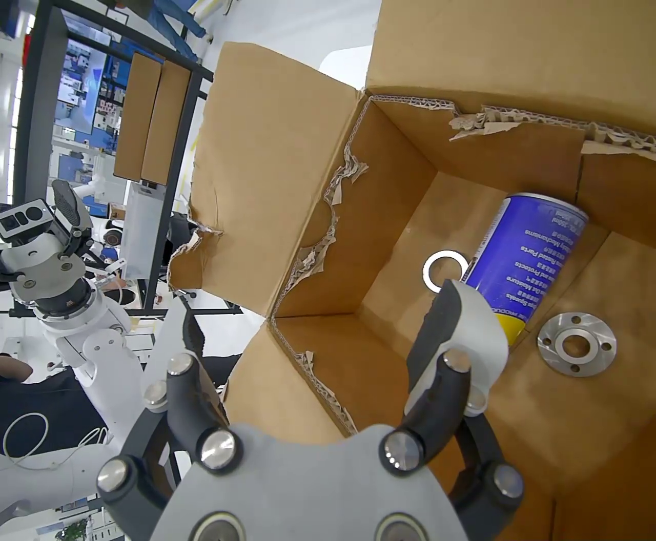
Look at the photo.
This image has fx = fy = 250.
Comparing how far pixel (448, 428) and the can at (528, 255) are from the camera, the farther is the can at (528, 255).
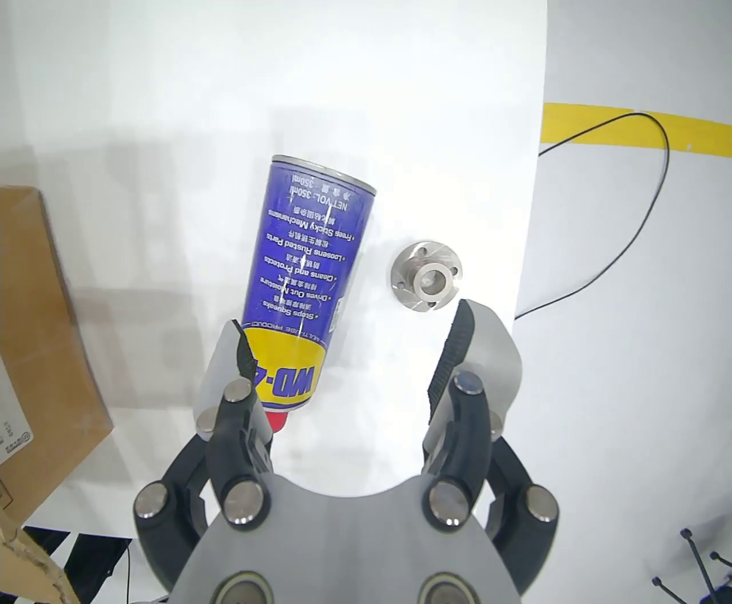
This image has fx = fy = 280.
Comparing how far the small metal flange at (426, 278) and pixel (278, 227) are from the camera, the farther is the small metal flange at (426, 278).
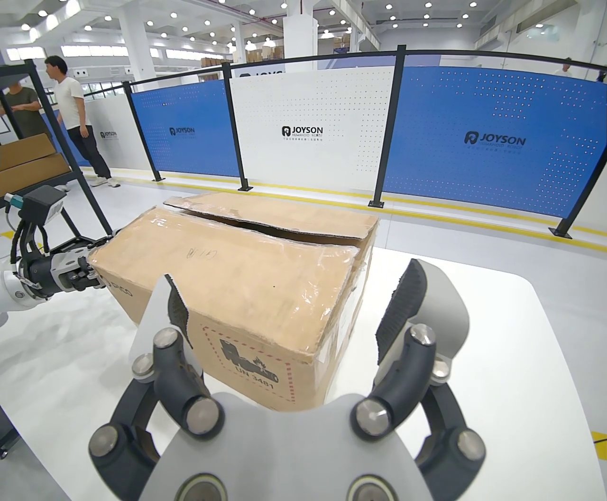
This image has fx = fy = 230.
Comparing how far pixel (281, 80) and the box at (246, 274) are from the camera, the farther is pixel (281, 80).
